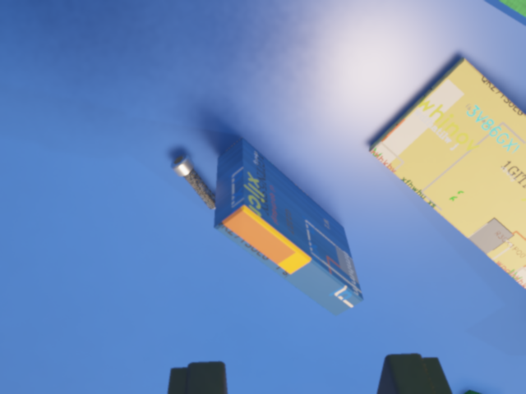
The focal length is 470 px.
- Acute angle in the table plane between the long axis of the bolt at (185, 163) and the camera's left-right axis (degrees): 62
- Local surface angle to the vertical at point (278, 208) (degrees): 0
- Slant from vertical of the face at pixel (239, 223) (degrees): 90
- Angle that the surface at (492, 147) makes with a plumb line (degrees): 70
